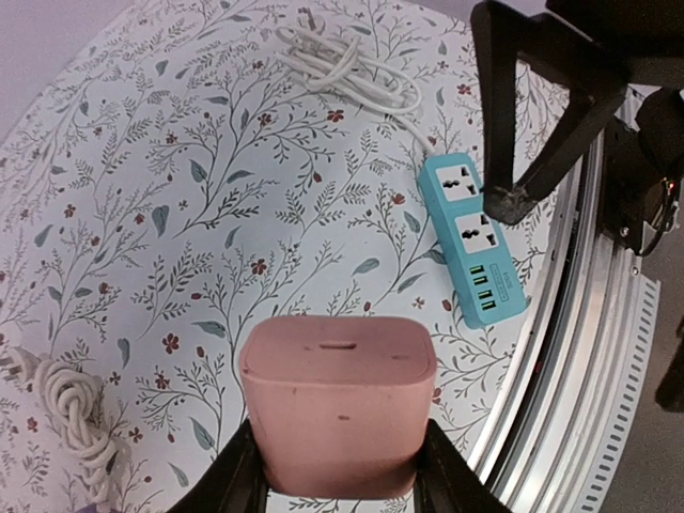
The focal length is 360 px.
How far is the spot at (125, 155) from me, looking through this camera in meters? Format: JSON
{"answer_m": 0.351}
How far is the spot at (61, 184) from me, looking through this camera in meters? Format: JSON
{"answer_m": 0.339}
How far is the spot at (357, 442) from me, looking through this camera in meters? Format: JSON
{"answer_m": 0.070}
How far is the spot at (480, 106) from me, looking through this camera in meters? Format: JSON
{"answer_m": 0.381}
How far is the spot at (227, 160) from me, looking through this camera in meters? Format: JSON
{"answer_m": 0.349}
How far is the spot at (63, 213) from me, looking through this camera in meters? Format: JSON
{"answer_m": 0.327}
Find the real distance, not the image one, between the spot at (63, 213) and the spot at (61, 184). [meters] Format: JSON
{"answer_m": 0.042}
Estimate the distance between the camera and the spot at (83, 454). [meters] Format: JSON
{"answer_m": 0.214}
